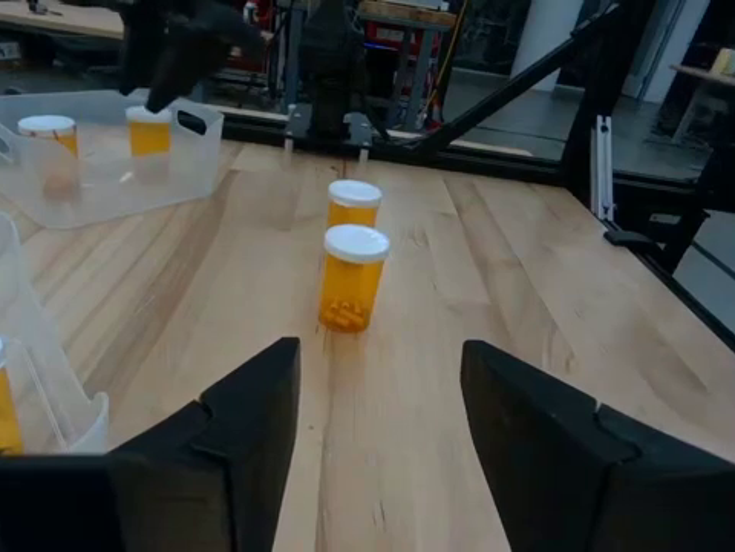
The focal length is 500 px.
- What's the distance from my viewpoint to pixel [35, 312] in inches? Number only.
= 12.4
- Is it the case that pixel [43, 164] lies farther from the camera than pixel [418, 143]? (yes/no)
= No.
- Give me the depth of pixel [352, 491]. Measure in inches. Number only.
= 9.6
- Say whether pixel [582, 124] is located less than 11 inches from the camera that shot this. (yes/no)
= No.
